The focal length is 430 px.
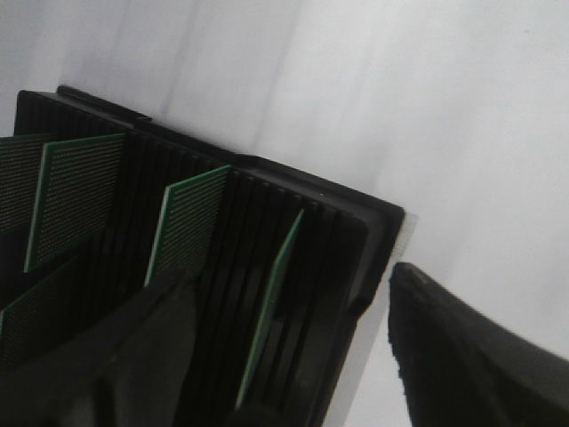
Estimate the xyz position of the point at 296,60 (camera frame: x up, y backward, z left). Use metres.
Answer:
(0.077, -0.255, -0.007)

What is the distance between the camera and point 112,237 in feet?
0.87

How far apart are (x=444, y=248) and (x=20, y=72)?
352 millimetres

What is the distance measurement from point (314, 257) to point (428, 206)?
6.3 centimetres

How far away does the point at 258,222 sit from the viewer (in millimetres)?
222

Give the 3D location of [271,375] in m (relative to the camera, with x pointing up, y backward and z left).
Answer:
(-0.093, -0.224, 0.007)

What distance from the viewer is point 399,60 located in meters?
0.23

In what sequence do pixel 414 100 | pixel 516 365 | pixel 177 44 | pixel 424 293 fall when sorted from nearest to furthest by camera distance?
1. pixel 516 365
2. pixel 424 293
3. pixel 414 100
4. pixel 177 44

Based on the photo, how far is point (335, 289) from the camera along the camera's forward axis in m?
0.21

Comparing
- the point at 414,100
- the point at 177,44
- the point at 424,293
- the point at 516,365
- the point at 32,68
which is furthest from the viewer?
the point at 32,68

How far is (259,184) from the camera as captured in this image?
22.3cm

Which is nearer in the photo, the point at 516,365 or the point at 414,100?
the point at 516,365

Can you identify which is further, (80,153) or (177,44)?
(177,44)

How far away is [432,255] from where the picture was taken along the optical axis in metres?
0.22

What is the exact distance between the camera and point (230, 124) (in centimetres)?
27.2

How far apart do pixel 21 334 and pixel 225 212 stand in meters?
0.13

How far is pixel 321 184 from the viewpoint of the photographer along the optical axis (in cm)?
24.4

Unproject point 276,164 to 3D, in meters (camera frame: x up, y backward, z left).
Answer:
(0.017, -0.256, 0.005)

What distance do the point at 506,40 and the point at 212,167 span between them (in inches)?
6.23

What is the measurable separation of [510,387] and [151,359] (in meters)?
0.07

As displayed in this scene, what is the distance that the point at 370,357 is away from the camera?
22.8 centimetres

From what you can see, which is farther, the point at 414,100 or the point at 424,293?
the point at 414,100

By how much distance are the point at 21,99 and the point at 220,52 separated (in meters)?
0.14
